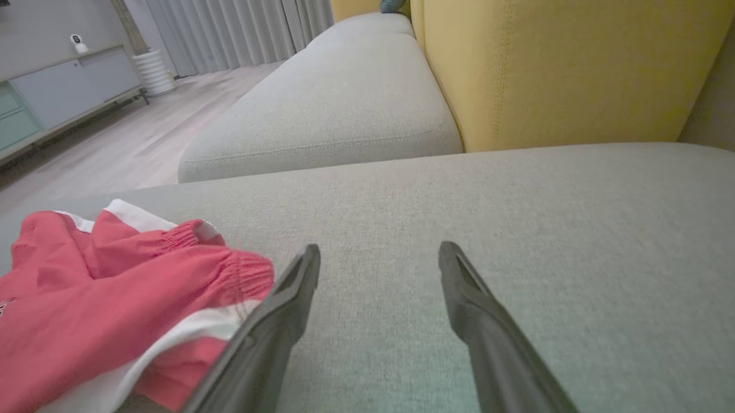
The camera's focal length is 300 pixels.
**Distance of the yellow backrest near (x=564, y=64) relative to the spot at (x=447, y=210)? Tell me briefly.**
roughly 0.285 meters

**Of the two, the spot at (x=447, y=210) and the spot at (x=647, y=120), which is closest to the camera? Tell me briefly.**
The spot at (x=447, y=210), it seems.

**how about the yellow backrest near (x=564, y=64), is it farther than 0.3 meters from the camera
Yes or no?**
Yes.

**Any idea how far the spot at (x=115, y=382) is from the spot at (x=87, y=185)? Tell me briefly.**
Roughly 1.841 meters.

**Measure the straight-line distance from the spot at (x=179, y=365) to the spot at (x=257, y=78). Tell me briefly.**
approx 3.160 meters

